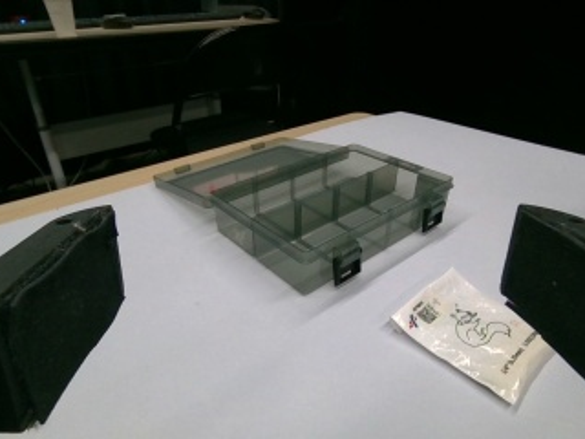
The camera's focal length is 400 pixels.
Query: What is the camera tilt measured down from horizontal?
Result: 30 deg.
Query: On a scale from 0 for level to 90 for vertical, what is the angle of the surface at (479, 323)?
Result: 3 deg.
